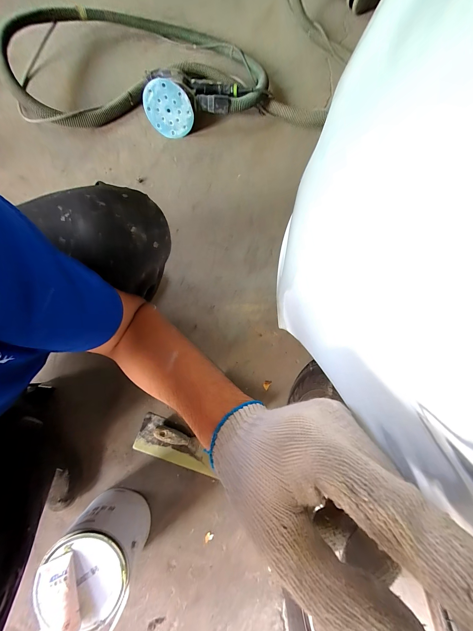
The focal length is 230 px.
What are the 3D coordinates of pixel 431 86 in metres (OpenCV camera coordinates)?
(0.199, -0.234, 0.239)

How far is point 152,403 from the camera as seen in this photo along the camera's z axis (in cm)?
61.1

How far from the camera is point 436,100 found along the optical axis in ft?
0.819

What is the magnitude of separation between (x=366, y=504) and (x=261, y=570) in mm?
717

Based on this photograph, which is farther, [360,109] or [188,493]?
[188,493]

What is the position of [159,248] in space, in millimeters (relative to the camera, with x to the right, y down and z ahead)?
(-94, -81, 282)

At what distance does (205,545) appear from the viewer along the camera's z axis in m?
0.563

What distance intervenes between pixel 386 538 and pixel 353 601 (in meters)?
0.036

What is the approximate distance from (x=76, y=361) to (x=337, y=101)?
29.25 inches

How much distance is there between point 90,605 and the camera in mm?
410

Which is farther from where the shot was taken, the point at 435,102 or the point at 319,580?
the point at 435,102

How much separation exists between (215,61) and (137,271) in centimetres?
103.4

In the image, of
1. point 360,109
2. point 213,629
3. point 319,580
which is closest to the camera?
point 319,580

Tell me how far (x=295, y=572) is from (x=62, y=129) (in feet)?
3.586

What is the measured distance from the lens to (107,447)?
58.5 centimetres

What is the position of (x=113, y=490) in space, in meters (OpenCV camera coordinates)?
(-0.299, 0.426, 0.567)

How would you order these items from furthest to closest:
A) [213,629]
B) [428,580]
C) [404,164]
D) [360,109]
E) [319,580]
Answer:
[213,629], [404,164], [360,109], [319,580], [428,580]

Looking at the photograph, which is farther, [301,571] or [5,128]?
[5,128]

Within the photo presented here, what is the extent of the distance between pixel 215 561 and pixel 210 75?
4.540 ft

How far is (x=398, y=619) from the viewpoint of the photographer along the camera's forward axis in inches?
3.37

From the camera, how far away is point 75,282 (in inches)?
8.45

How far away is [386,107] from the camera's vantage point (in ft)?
0.821

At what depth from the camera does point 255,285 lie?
2.294 ft
